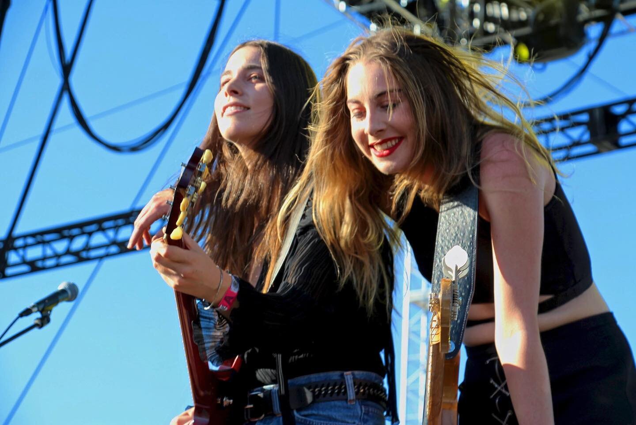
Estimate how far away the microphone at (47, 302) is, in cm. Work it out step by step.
Opposite edges: (18, 314), (78, 288)
Real span across the view ≈ 23.2 cm
Apparent span = sqrt((78 - 18)^2 + (314 - 288)^2) = 65 px
Focal length ≈ 1800 px
Depth = focal length * real span / apparent span = 1800 * 23.2 / 65 = 642.5 cm
